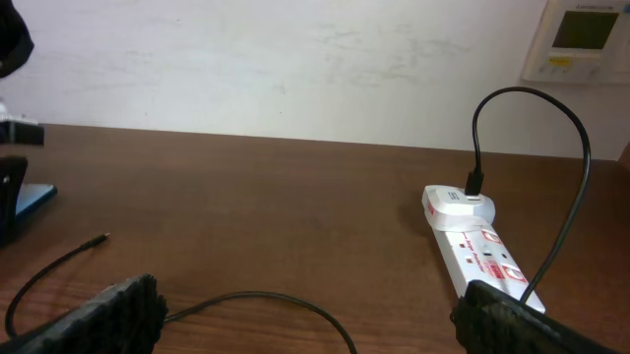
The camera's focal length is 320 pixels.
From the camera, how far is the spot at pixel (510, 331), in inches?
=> 2.8 in
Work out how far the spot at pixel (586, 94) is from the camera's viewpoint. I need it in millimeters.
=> 556 mm
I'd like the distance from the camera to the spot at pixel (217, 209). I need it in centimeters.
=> 41.6 cm
